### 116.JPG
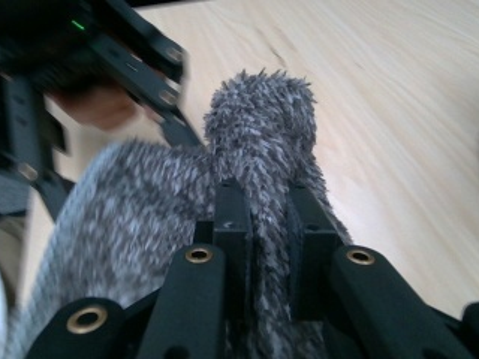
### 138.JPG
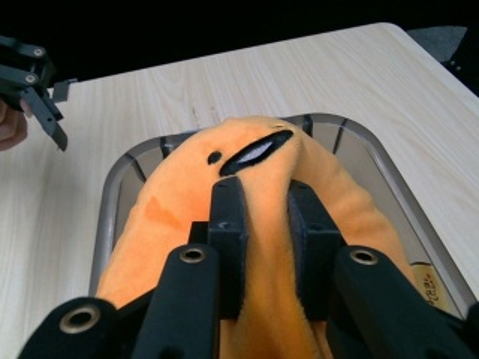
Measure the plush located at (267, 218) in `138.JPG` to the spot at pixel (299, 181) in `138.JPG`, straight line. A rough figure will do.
0.02 m

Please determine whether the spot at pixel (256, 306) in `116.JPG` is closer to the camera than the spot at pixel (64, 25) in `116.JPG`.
Yep

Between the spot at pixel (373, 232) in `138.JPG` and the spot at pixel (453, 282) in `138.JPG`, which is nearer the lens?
The spot at pixel (373, 232) in `138.JPG`

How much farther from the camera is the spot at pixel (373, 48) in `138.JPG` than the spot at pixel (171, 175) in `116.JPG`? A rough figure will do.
0.38 m

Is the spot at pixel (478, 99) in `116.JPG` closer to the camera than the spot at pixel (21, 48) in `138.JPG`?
Nope

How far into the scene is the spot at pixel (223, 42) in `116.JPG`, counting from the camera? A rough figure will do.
0.40 m

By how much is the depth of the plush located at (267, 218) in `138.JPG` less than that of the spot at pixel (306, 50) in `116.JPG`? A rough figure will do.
0.31 m

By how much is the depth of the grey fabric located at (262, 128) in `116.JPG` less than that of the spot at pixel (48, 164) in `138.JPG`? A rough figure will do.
0.27 m

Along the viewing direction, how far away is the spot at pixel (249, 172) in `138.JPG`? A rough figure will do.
0.10 m

